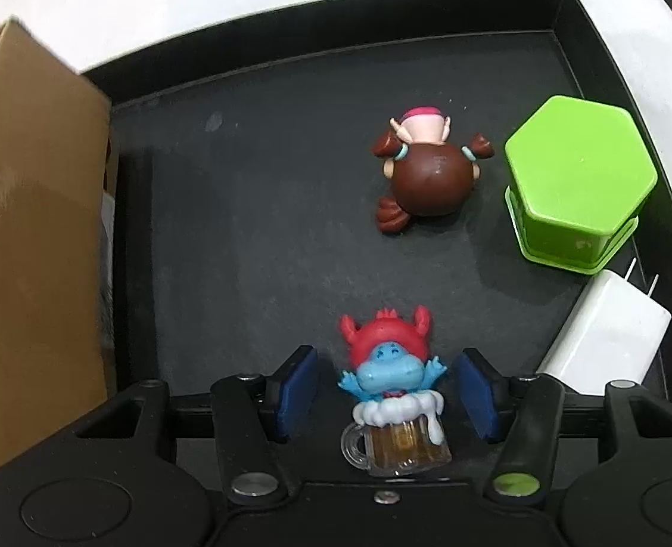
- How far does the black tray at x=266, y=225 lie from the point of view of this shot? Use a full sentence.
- The photo places the black tray at x=266, y=225 at a depth of 18.8 cm.
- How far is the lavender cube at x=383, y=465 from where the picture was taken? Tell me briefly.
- I can't find the lavender cube in this picture.
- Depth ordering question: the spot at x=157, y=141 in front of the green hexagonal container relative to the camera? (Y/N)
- N
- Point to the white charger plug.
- x=606, y=326
